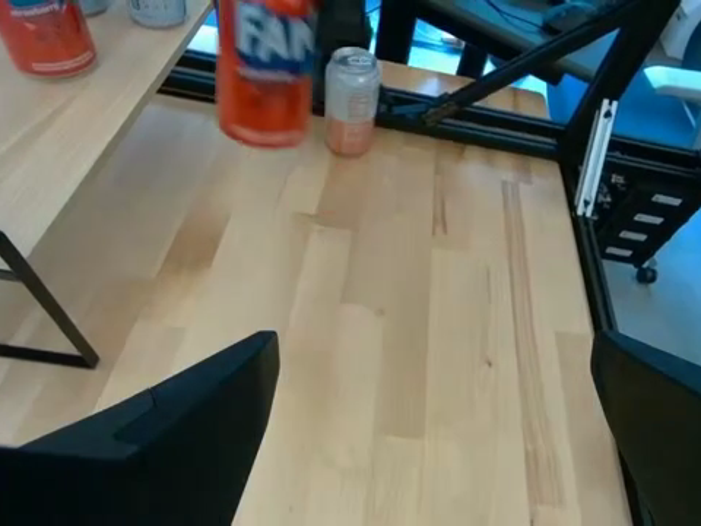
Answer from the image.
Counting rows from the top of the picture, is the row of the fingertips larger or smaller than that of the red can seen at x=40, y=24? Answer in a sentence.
The row number is larger for the fingertips.
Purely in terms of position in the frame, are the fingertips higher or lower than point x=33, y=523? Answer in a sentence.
The fingertips are higher in the frame.
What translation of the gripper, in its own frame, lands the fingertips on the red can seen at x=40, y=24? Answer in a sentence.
The red can seen at x=40, y=24 is 11.3 in to the left, 4.4 in up and 12.5 in forward.
